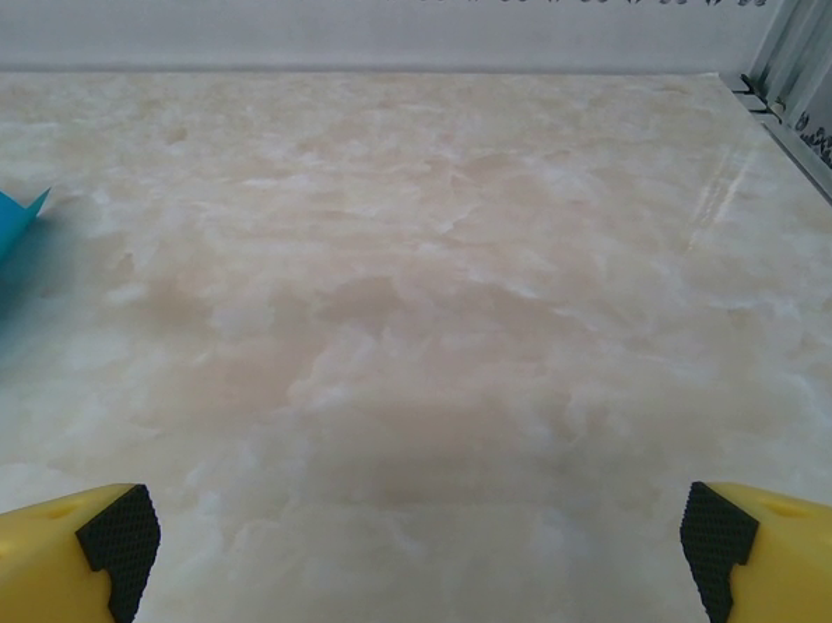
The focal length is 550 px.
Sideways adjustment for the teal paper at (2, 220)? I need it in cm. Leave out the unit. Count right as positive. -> -19.4
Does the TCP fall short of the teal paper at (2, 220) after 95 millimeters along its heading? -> yes
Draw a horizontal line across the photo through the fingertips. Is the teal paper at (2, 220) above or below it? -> above
